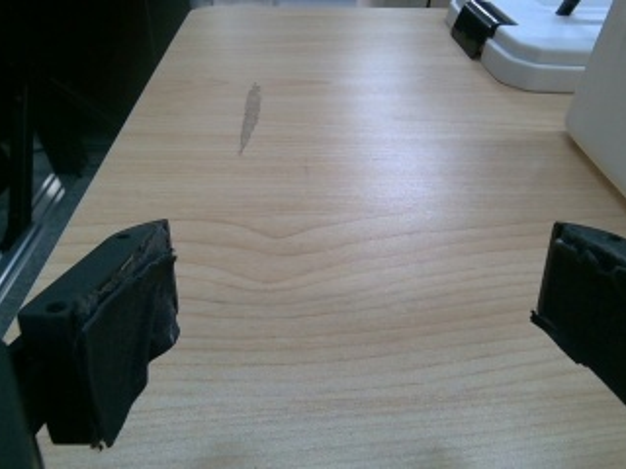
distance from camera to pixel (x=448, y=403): 0.142 meters.
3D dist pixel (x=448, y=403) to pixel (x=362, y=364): 0.031 meters.
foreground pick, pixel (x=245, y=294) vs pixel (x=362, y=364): Pixel (x=362, y=364).
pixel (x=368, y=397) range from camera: 0.142 meters.
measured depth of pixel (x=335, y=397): 0.142 meters.
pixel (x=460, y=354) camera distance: 0.156 meters.
